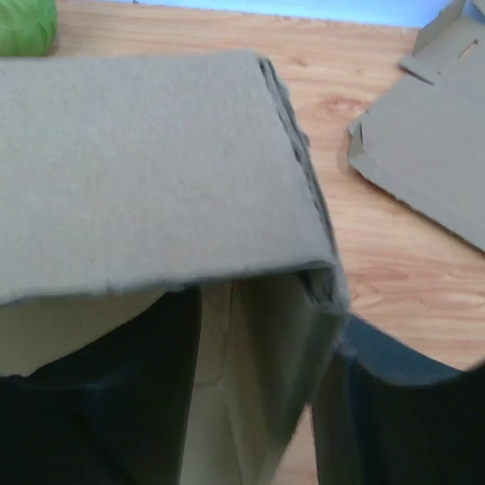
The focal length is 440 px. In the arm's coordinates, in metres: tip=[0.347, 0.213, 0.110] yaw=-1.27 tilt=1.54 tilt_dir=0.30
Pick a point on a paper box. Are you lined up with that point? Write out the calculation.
Paper box: pixel (57, 187)
Going straight down, the gripper lands at: (233, 292)
Offset right in the image: about -0.034 m
Offset up in the image: about -0.019 m (as if seen from straight overhead; perspective puts the point's pixel above the landing spot)
Image right, in the arm's axes = (cos(yaw), sin(yaw)) = (cos(-1.27), sin(-1.27)) = (0.296, -0.955)
Image up, in the arm's axes = (-sin(yaw), cos(yaw)) = (0.955, 0.296)
Move = offset right * image right + offset up * image up = -0.034 * (0.296, -0.955) + (-0.019) * (0.955, 0.296) = (-0.028, 0.027) m
Goal = tip + move = (0.347, 0.213) + (-0.028, 0.027) = (0.319, 0.240) m
Distance to move = sqrt((-0.028)^2 + 0.027^2) = 0.039 m
Lined up (within 0.02 m)? 0.039 >= 0.02, so no
